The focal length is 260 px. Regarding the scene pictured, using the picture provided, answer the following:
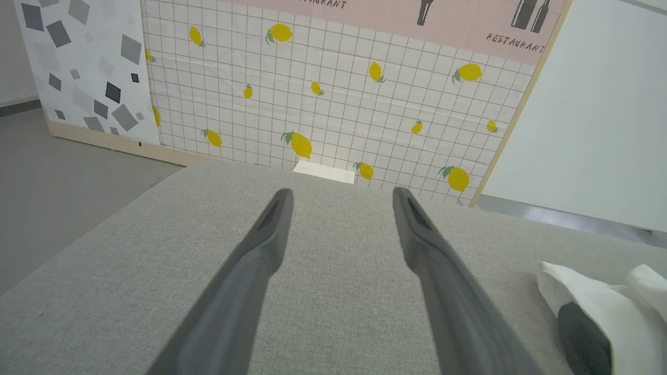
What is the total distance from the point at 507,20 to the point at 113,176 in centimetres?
146.8

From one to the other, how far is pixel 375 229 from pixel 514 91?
2.495 feet

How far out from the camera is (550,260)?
1.118 ft

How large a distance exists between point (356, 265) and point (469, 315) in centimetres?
21.7

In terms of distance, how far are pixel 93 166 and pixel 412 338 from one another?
4.383 feet

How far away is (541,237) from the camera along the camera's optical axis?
39.2 cm

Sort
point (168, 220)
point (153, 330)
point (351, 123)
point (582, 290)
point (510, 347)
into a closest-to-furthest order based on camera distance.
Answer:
point (510, 347)
point (153, 330)
point (582, 290)
point (168, 220)
point (351, 123)

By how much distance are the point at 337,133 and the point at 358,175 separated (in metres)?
0.185

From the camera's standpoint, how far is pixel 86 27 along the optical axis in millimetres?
855

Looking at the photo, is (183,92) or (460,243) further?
(183,92)

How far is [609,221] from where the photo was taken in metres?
1.134

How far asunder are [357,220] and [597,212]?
1412 mm

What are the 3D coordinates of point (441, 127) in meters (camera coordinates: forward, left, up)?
(0.868, -0.371, 0.170)

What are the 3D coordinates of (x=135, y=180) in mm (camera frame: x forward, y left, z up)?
(982, 768, -13)

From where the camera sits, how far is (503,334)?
0.066 meters

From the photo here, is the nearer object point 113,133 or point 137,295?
point 137,295

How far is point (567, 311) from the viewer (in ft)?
0.766

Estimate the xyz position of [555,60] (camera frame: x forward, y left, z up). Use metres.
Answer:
(0.876, -0.796, 0.419)

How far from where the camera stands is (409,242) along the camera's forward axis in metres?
0.105

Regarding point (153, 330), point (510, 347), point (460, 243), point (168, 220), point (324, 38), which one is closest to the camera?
point (510, 347)

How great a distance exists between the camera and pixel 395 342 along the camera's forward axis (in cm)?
21.2

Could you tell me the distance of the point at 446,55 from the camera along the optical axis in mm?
771

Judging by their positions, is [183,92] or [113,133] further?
[113,133]
